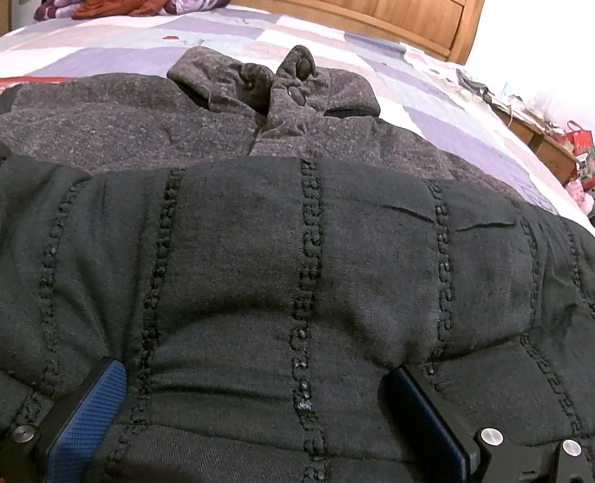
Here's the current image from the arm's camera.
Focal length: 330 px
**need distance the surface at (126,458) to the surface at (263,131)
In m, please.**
Estimated: 0.161 m.

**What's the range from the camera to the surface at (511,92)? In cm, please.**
The surface at (511,92) sits about 140.4 cm away.

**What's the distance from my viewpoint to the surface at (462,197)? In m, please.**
Looks like 0.121 m.

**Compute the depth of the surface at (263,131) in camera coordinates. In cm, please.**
17.3 cm.

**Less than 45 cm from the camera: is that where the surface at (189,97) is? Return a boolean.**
True

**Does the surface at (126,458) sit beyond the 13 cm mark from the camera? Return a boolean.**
False

